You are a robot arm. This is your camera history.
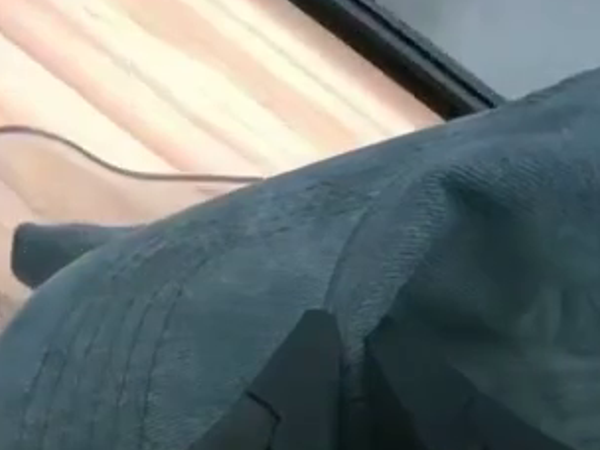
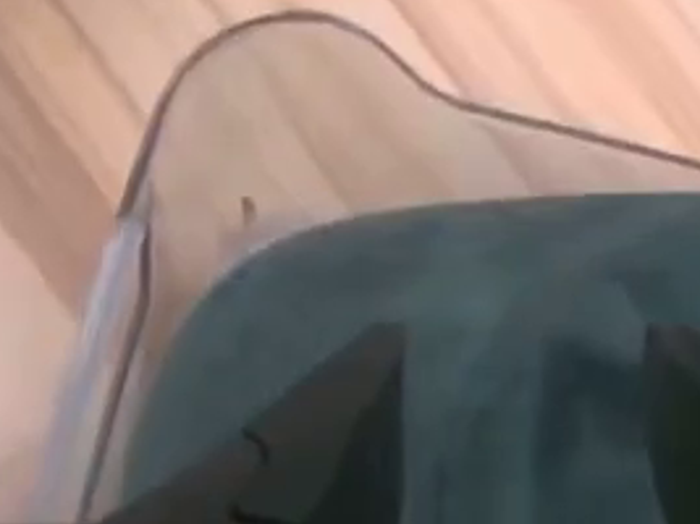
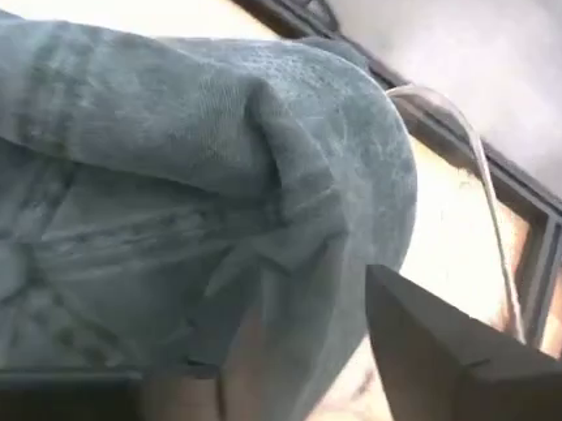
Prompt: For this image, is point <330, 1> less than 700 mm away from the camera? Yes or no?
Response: no

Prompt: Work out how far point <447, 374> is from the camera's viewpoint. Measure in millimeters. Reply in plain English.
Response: Depth: 66 mm.

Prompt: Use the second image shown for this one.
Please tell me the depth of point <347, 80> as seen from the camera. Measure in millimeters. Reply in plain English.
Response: Its depth is about 291 mm.

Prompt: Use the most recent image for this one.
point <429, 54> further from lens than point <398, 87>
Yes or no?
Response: yes

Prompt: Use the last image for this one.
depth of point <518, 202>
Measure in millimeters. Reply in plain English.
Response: It's roughly 357 mm from the lens.

